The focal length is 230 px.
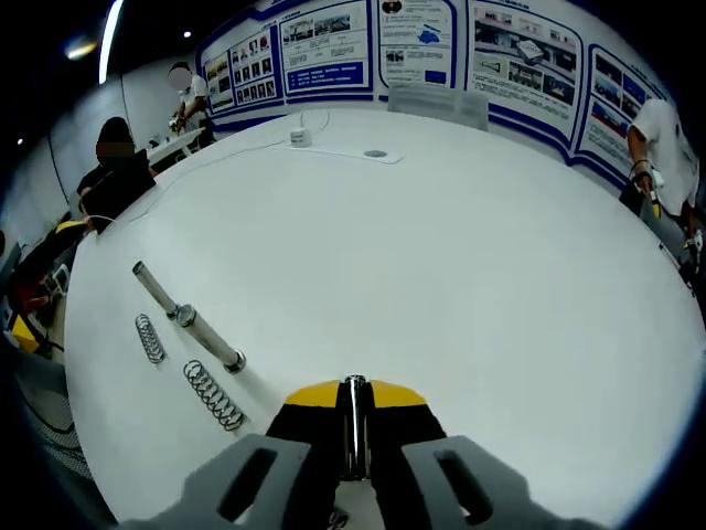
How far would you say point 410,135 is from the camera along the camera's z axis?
482mm

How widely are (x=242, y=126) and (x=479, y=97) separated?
11.819 feet

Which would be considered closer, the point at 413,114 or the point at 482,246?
the point at 482,246

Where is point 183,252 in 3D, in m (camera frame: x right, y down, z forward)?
(-0.198, -0.025, 0.211)

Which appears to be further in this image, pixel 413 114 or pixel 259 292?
pixel 413 114

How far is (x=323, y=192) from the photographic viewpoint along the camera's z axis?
0.274 meters

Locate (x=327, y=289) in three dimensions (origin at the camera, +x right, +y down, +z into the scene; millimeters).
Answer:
(-22, 12, 170)

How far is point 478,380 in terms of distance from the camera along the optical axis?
0.117m

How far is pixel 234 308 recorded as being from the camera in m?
0.160

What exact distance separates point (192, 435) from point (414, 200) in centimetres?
30.1

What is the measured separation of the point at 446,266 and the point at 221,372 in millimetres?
187

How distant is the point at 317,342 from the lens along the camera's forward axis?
14.1cm

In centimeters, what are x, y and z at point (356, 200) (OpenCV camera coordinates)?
(0.0, -8.4, 25.6)

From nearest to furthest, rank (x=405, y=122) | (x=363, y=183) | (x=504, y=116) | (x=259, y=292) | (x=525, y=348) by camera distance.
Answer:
(x=525, y=348) → (x=259, y=292) → (x=363, y=183) → (x=405, y=122) → (x=504, y=116)

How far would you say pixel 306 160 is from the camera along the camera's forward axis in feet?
1.196

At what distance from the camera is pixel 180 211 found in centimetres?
28.3

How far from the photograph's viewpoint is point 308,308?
159 mm

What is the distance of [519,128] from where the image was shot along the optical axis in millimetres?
1229

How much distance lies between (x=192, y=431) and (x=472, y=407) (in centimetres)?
17.3

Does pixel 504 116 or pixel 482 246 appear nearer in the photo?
pixel 482 246

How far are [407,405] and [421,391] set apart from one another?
4.5cm

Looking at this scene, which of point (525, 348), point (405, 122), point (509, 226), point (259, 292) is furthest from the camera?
point (405, 122)

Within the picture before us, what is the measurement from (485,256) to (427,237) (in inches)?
2.29
